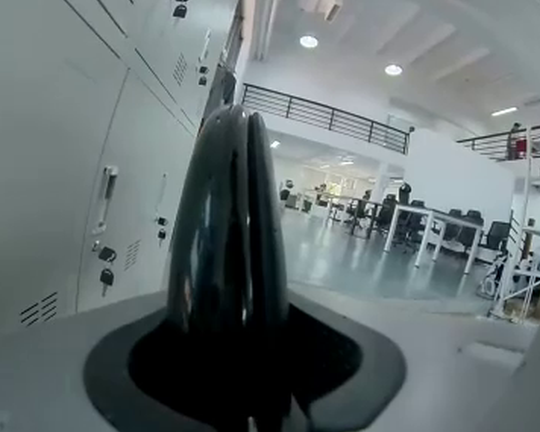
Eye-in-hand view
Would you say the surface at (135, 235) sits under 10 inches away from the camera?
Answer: no
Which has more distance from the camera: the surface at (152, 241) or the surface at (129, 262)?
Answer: the surface at (152, 241)
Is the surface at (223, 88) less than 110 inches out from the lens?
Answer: yes
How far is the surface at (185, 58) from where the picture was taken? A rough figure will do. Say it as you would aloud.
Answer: seventeen inches
